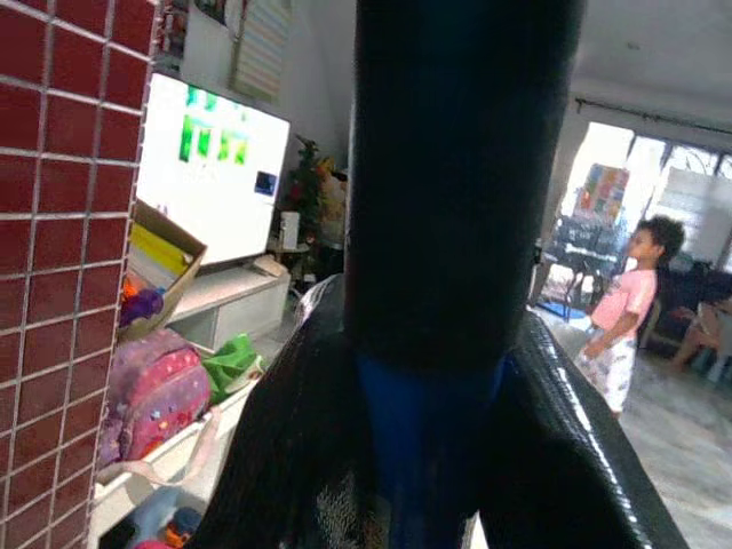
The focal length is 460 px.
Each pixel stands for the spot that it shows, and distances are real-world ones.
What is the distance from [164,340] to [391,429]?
0.886m

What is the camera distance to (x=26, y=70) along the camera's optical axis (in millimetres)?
340

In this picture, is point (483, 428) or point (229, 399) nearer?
point (483, 428)

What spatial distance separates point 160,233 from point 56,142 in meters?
0.698

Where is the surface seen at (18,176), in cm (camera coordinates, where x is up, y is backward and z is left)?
(7.0, -36.1, 26.9)

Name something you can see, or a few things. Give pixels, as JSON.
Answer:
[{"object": "blue broom handle", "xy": [427, 456]}]

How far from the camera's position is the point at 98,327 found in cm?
49.2

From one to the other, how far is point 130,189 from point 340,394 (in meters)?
0.485

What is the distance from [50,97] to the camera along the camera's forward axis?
14.29 inches

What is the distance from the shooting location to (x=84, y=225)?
1.420 ft

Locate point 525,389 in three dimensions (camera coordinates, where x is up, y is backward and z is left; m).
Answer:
(-0.016, -0.061, -0.021)

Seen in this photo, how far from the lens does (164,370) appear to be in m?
0.813

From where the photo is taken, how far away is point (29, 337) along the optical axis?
41.6 centimetres

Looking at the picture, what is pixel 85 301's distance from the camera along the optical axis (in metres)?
0.463

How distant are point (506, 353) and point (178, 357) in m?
0.890

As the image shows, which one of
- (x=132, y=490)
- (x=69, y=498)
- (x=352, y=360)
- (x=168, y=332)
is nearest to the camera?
(x=352, y=360)

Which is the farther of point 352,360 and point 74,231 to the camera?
point 74,231

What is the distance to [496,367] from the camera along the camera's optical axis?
61 millimetres
